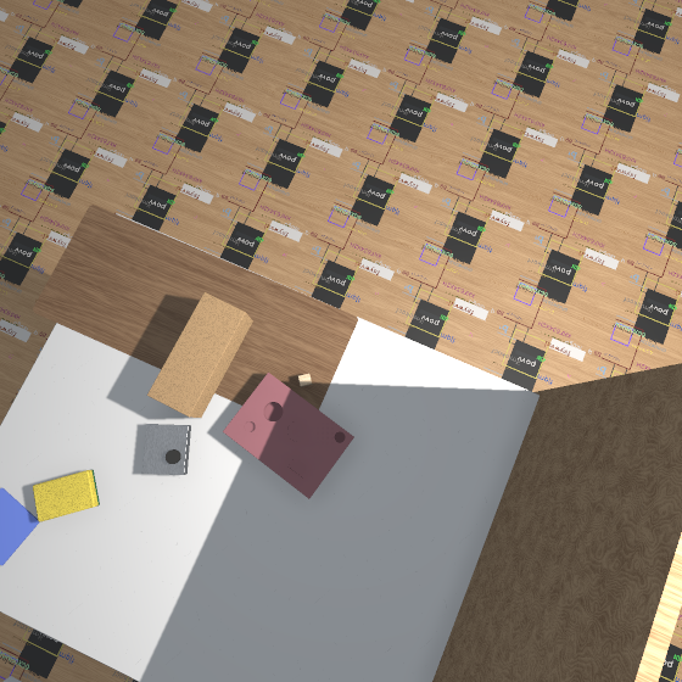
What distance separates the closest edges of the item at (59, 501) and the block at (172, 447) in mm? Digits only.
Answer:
102
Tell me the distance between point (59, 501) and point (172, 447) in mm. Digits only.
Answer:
240
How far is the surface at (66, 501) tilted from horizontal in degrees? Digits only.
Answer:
0
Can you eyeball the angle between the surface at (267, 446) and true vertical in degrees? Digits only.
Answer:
90
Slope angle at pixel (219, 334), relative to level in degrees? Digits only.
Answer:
0
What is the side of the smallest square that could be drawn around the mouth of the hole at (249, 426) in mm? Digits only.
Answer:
22
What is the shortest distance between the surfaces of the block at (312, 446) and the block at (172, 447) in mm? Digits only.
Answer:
73
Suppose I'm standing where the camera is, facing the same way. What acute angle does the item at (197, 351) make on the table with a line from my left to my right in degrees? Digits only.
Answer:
64
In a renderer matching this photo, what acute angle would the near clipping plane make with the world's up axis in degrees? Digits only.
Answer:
80
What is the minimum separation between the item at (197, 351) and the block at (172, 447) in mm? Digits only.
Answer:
22
